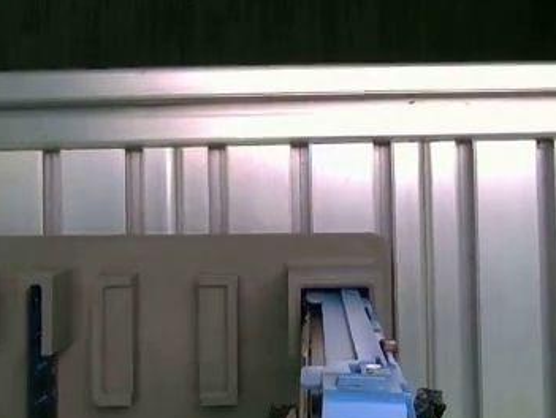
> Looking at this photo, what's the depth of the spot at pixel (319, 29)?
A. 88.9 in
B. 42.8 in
B.
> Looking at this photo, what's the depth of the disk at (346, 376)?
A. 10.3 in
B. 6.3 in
B.
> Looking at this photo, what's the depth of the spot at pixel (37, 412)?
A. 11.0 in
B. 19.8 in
A.
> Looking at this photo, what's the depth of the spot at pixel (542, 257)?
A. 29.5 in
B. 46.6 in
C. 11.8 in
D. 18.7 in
C.
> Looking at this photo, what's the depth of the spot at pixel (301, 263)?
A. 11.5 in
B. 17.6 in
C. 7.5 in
A.
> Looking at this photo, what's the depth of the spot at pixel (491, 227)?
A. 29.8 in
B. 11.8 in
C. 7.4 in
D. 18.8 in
B.
